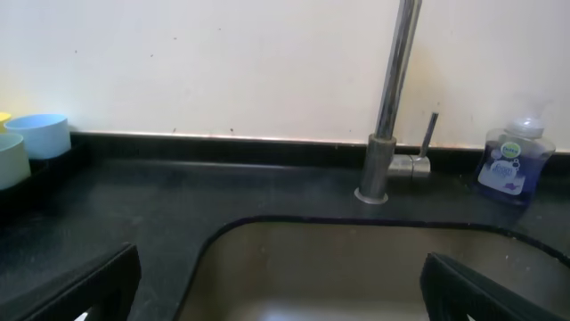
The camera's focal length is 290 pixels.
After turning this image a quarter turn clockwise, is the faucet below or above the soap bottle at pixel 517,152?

above

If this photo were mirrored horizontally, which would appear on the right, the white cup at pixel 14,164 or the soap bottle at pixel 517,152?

the white cup

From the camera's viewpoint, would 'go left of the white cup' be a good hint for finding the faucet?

no

